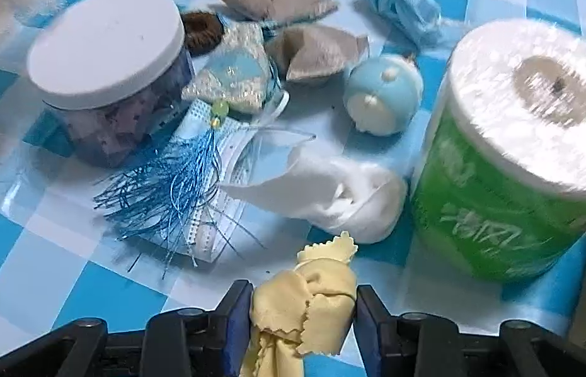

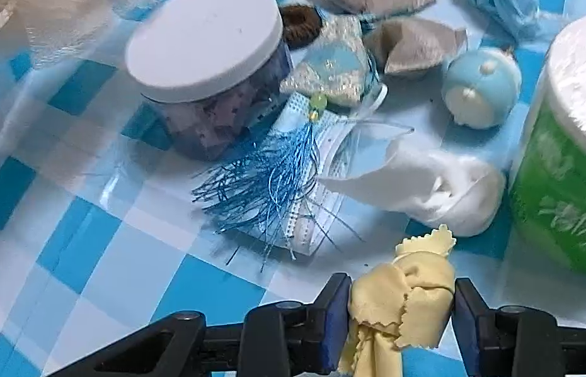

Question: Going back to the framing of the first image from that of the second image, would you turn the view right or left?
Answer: right

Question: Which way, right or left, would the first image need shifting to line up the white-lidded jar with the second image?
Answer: right

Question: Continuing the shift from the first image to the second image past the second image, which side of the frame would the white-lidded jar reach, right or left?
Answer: right

